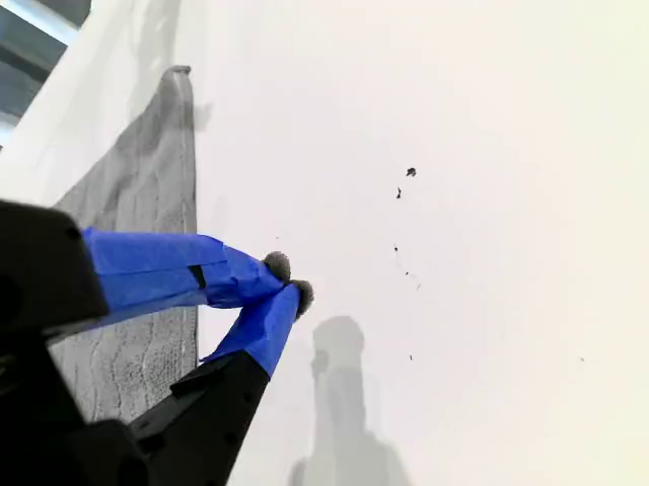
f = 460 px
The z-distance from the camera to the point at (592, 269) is 11 cm.
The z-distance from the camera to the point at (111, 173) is 34 cm.
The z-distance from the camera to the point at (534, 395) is 11 cm.
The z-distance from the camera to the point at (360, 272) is 16 cm.
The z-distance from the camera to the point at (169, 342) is 22 cm.
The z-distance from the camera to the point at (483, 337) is 12 cm.
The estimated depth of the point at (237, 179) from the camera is 23 cm.
